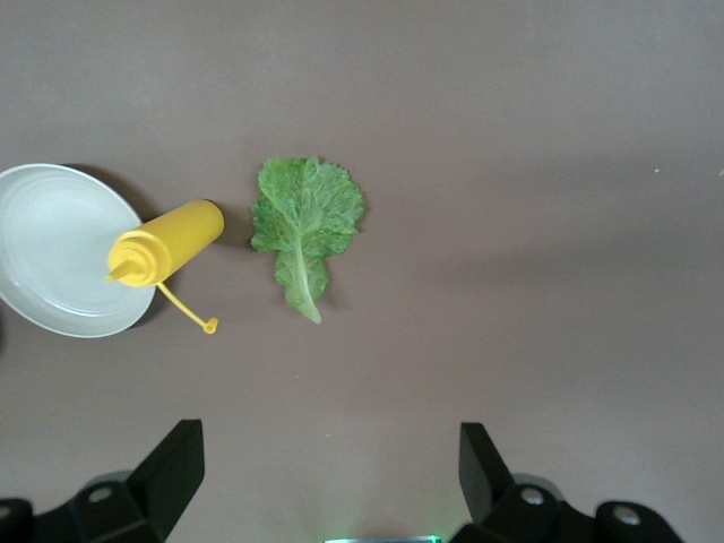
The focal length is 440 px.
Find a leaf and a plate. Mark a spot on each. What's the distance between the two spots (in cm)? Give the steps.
Leaf: at (308, 209), depth ~ 44.7 cm
Plate: at (63, 220), depth ~ 47.3 cm
Offset across the image ~ 27.1 cm
Depth offset = 47.3 - 44.7 = 2.6 cm
Straight-line distance = sqrt(offset across the image**2 + depth offset**2) = sqrt(27.1**2 + 2.6**2) = 27.2 cm
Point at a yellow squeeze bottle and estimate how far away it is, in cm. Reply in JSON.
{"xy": [144, 257], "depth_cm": 33.1}
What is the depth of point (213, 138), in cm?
44.3
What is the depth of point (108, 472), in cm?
61.4
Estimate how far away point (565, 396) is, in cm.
53.8
